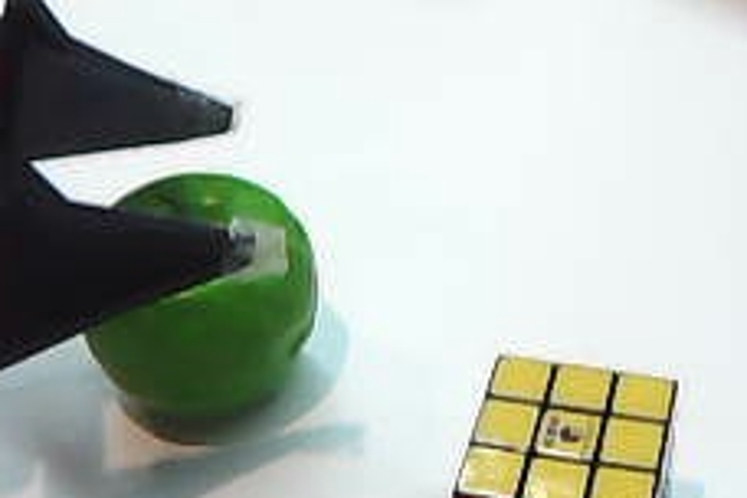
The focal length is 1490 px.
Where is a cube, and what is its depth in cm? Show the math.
Location: (571, 437)
Opposite edges: (462, 466), (668, 484)
Span in pixels = √((668 − 462)² + (484 − 466)²) = 207 px
Real span ≈ 5.9 cm
Depth = focal length × real span ÷ span in pixels = 1490 × 5.9 ÷ 207 = 42.5 cm
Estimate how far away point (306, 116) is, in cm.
66.6
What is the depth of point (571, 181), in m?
0.63
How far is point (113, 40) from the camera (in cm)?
71.6
